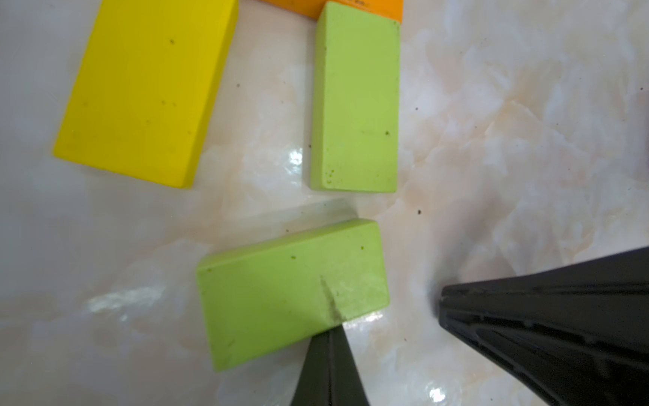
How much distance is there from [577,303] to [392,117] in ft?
0.269

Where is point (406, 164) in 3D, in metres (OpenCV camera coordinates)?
(0.036, -0.016, 0.110)

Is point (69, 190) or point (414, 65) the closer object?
point (69, 190)

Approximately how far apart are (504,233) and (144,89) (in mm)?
160

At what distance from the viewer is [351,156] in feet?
0.281

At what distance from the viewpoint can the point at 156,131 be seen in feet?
0.223

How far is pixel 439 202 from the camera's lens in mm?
116

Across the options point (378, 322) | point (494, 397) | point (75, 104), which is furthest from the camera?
point (494, 397)

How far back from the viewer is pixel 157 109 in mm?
68

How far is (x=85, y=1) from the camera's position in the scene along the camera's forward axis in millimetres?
74

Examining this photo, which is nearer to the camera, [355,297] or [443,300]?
[355,297]

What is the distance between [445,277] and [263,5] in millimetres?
131

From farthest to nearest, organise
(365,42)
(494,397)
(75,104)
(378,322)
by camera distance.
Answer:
(494,397) → (378,322) → (365,42) → (75,104)

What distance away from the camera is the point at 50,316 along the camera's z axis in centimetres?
7.4

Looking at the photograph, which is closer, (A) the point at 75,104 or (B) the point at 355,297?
(A) the point at 75,104

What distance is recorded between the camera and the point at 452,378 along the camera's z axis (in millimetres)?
120

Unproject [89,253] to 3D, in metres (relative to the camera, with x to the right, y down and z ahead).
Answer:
(-0.069, 0.014, 0.076)

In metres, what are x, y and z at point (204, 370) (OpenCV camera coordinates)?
(-0.040, 0.052, 0.086)

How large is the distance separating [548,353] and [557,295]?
19mm

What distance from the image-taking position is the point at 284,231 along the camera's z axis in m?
0.094

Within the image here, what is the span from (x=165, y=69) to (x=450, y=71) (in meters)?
0.117

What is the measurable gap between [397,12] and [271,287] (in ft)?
0.333

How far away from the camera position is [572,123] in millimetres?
146
